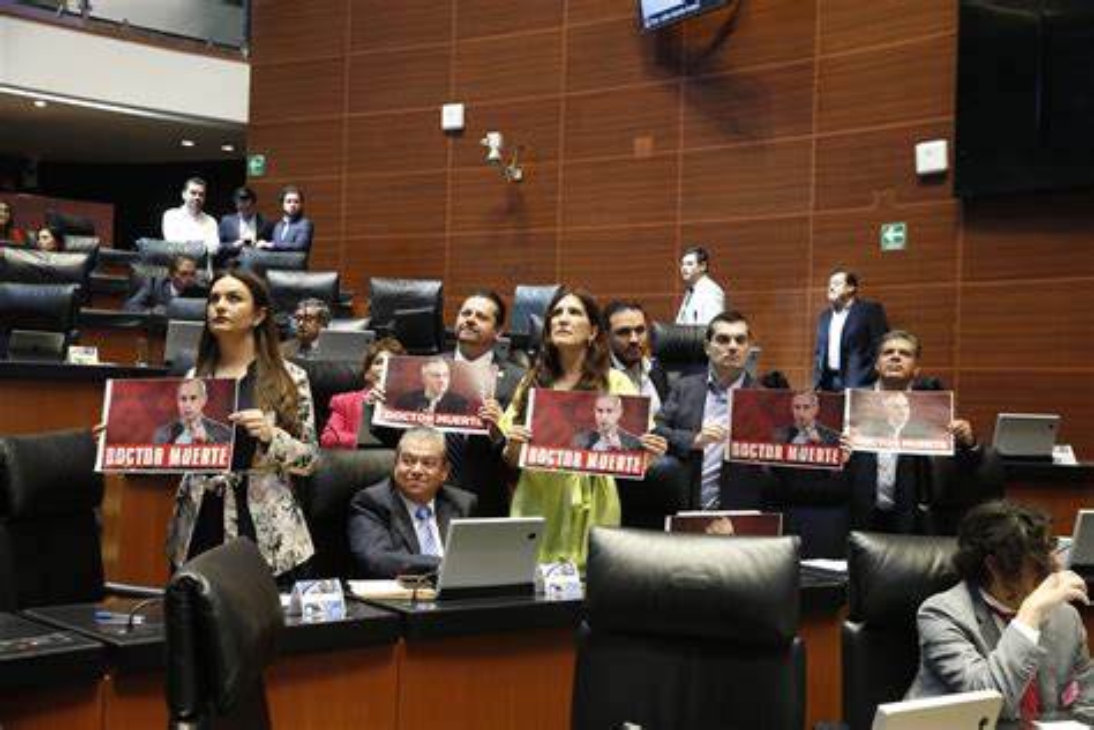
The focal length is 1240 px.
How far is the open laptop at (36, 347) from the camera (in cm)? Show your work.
Edges: (7, 344), (65, 347)
True size ≈ 29.1 cm
Size in pixels = √((65 − 7)² + (347 − 344)²) = 58 px
Depth = focal length × true size / size in pixels = 1240 × 29.1 / 58 = 622.1 cm
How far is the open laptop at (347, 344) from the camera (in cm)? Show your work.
Edges: (316, 343), (369, 347)
True size ≈ 26.0 cm
Size in pixels = √((369 − 316)² + (347 − 343)²) = 53 px
Depth = focal length × true size / size in pixels = 1240 × 26.0 / 53 = 608.3 cm
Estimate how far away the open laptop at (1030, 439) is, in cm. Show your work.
Edges: (992, 436), (1058, 436)
True size ≈ 31.5 cm
Size in pixels = 1058 − 992 = 66 px
Depth = focal length × true size / size in pixels = 1240 × 31.5 / 66 = 591.8 cm
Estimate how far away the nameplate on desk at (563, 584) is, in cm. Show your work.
Edges: (535, 583), (583, 583)
True size ≈ 11.3 cm
Size in pixels = 583 − 535 = 48 px
Depth = focal length × true size / size in pixels = 1240 × 11.3 / 48 = 291.9 cm
